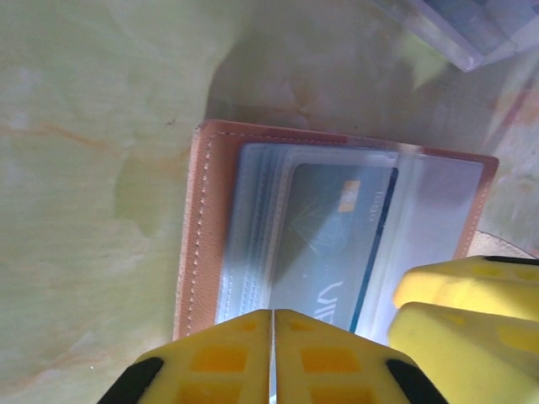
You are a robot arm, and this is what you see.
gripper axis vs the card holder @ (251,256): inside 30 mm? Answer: yep
